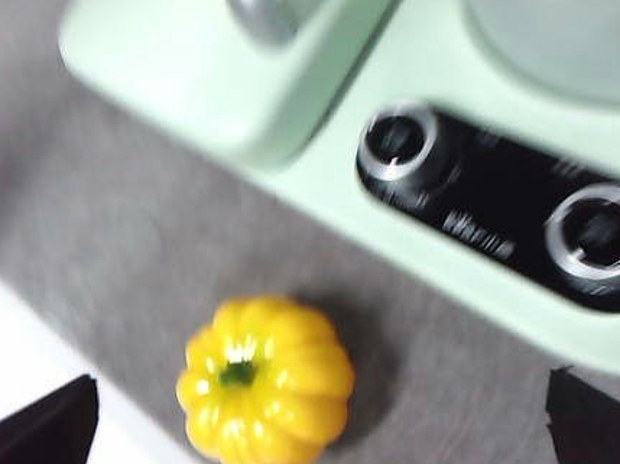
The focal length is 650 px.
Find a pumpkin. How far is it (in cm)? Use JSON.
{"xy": [263, 388], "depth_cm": 28.3}
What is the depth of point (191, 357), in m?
0.307
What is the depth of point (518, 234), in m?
0.247
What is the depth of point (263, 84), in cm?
28.2
